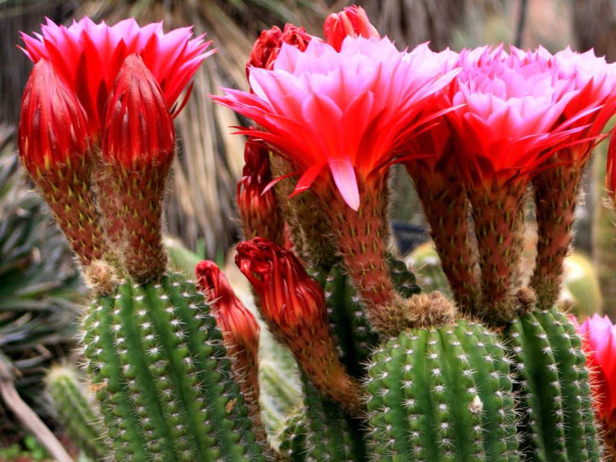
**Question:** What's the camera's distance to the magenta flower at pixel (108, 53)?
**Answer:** 56.3 centimetres

